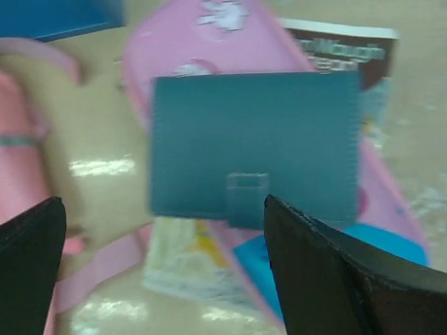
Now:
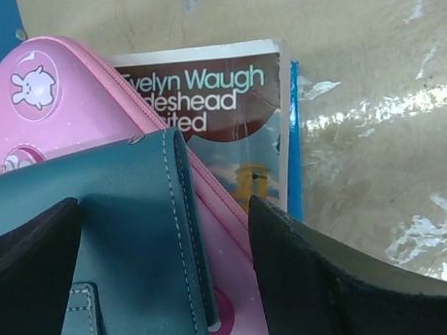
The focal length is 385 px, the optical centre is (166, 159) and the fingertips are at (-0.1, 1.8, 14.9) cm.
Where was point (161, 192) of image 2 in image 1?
[342, 113]
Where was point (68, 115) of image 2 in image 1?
[249, 43]
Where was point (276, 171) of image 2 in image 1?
[378, 120]
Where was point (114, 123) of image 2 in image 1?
[287, 58]
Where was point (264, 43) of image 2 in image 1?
[384, 30]
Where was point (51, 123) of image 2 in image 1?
[232, 46]
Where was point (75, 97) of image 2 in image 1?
[257, 31]
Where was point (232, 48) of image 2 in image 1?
[356, 29]
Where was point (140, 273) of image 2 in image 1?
[314, 167]
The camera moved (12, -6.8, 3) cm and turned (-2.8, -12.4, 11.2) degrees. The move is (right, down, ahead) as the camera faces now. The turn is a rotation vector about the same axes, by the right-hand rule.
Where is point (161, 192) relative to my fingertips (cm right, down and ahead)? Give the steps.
In image 1: (342, 113)
Lens distortion: small
Without the rotation = (342, 113) rotated by (2.8, 12.4, -11.2) degrees = (441, 39)
Disparity in x = 441 - 161 = 280 px
Pixels from centre = 441 - 166 = 275 px
Depth = (focal length × move right - pixels from centre × move ahead) / disparity = (385 × 12 - 275 × 3) / 280 = (4620 - 825) / 280 = 3795 / 280 = 13.6 cm
Right of the camera = (x - centre x) × depth / focal length = (161 - 166) × 13.6 / 385 = -0.2 cm
Down from the camera = (y - centre y) × depth / focal length = (192 - 159) × 13.6 / 385 = 1.2 cm
Offset = (right, down, depth) - fingertips = (-0.2, 1.2, 13.6) - (-0.1, 1.8, 14.9) = (-0.1, -0.6, -1.3) cm
Would closing now pinch that exact spot? maybe
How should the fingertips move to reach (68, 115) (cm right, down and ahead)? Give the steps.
In image 1: (249, 43)
Lens distortion: small
Without the rotation = (249, 43) rotated by (2.8, 12.4, -11.2) degrees = (315, -10)
Disparity in x = 315 - 68 = 247 px
Pixels from centre = 315 - 166 = 149 px
Depth = (focal length × move right - pixels from centre × move ahead) / disparity = (385 × 12 - 149 × 3) / 247 = (4620 - 447) / 247 = 4173 / 247 = 16.9 cm
Right of the camera = (x - centre x) × depth / focal length = (68 - 166) × 16.9 / 385 = -4.3 cm
Down from the camera = (y - centre y) × depth / focal length = (115 - 159) × 16.9 / 385 = -1.9 cm
Offset = (right, down, depth) - fingertips = (-4.3, -1.9, 16.9) - (-0.1, 1.8, 14.9) = (-4.2, -3.7, 2.0) cm
Would closing now pinch that exact spot? no
